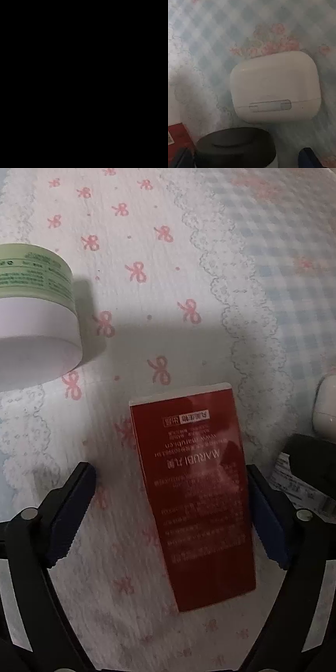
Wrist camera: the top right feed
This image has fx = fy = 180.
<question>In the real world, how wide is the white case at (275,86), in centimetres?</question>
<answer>Approximately 5.6 centimeters.</answer>
